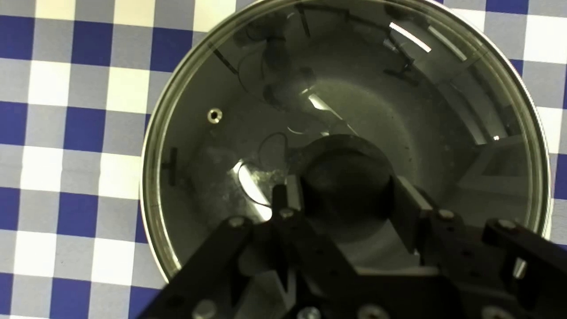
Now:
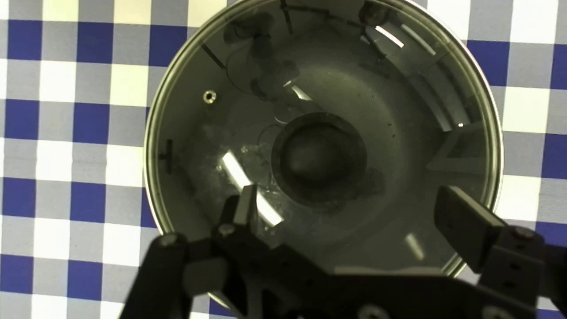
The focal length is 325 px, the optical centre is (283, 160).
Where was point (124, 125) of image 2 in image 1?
[121, 132]
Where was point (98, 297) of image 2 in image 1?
[85, 318]
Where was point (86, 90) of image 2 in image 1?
[80, 94]
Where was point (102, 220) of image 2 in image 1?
[92, 235]
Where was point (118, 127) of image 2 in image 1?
[114, 135]
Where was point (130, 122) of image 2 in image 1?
[128, 129]
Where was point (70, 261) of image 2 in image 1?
[54, 279]
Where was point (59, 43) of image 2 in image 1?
[52, 43]
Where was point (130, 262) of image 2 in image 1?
[122, 281]
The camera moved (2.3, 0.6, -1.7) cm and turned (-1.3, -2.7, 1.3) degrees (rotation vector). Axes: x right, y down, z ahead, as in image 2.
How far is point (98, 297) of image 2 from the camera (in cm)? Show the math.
Match in image 1: (85, 318)
Lens distortion: small
With the camera's turn undone = (85, 318) rotated by (1.3, 2.7, -1.3) degrees = (111, 309)
Shift in x = 111 - 98 = 13 px
Pixels from centre = 111 - 283 = -172 px
Depth = (focal length × move right - pixels from centre × move ahead) / shift = (325 × 2.3 - (-172) × (-1.7)) / 13 = (747.5 - 292.4) / 13 = 455.1 / 13 = 35.0 cm
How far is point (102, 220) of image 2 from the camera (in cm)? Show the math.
Match in image 1: (92, 235)
Lens distortion: small
With the camera's turn undone = (92, 235) rotated by (1.3, 2.7, -1.3) degrees = (115, 229)
Shift in x = 115 - 102 = 13 px
Pixels from centre = 115 - 283 = -168 px
Depth = (focal length × move right - pixels from centre × move ahead) / shift = (325 × 2.3 - (-168) × (-1.7)) / 13 = (747.5 - 285.6) / 13 = 461.9 / 13 = 35.5 cm
